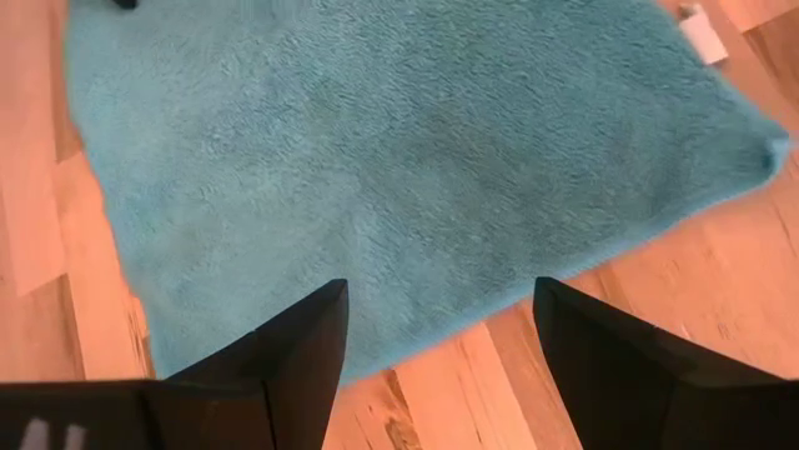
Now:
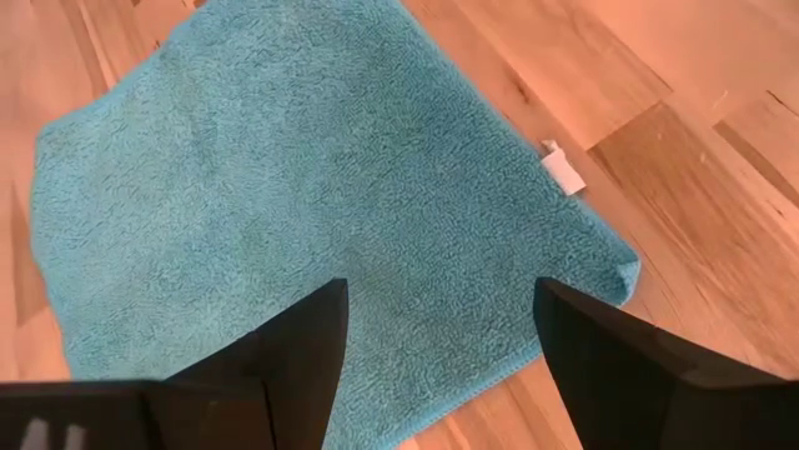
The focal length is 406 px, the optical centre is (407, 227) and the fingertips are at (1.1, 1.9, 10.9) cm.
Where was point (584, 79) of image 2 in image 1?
out of view
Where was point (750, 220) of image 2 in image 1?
out of view
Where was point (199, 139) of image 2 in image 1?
out of view
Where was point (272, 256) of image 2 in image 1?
[344, 120]
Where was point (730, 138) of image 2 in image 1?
out of view
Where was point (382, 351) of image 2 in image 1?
[466, 225]
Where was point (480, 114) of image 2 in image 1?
out of view
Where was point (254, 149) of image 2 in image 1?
[325, 3]
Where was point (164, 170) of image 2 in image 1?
[217, 22]
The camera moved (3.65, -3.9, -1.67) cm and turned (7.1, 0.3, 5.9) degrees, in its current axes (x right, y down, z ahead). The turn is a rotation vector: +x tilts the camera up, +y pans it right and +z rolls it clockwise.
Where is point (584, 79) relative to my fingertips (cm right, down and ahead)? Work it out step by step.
Match in image 1: out of view, so can't triangulate
Depth by eye ≈ 18.4 cm
Right of the camera = (x − centre x) × depth ÷ focal length = (584 − 407) × 18.4 ÷ 406 = 8.0 cm
Down from the camera = (y − centre y) × depth ÷ focal length = (79 − 227) × 18.4 ÷ 406 = -6.7 cm
From the fingertips = (right, down, depth) − fingertips = (8.0, -6.7, 18.4) − (1.1, 1.9, 10.9) = (6.9, -8.6, 7.5) cm
Would closing now pinch that exact spot? no
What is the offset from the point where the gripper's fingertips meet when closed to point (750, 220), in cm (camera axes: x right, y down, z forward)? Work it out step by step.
Match in image 1: out of view, so can't triangulate
Depth by eye ≈ 15.4 cm
Right of the camera ≈ 13.2 cm
Down from the camera ≈ -0.2 cm
From the fingertips = (right, down, depth) − fingertips = (13.2, -0.2, 15.4) − (1.1, 1.9, 10.9) = (12.1, -2.1, 4.5) cm
Would closing now pinch that exact spot? no
